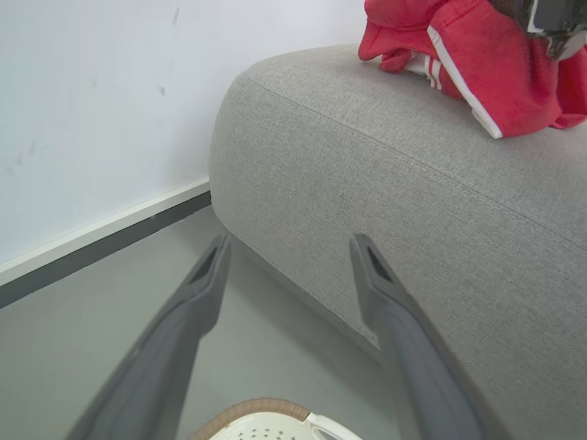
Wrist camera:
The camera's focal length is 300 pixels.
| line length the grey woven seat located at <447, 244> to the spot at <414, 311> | 201 mm |
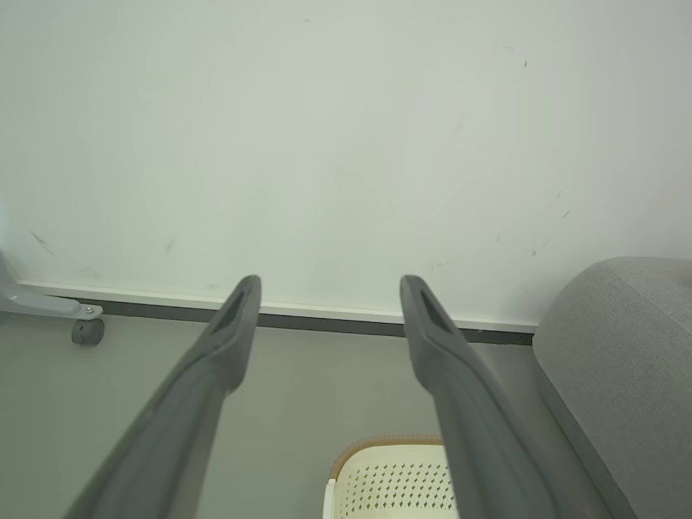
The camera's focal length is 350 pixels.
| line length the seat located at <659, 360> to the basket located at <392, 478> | 397 mm |
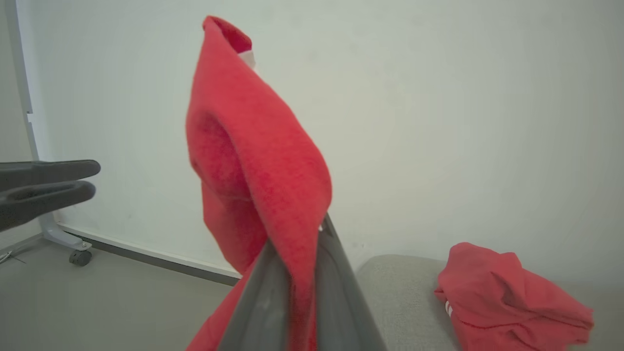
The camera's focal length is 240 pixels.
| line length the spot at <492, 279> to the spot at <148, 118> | 872 mm |
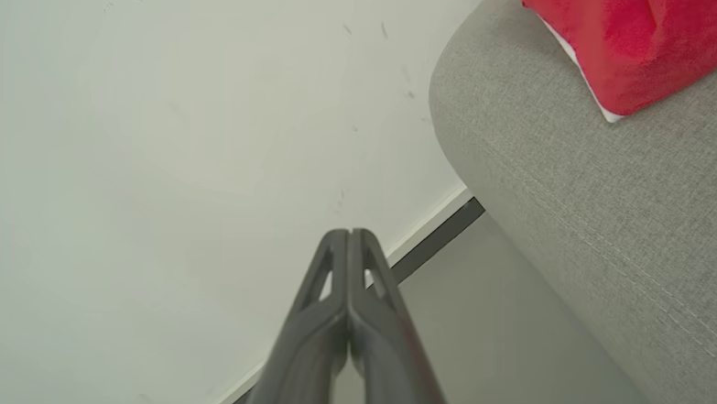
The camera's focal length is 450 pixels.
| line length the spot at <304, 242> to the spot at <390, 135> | 225 mm |
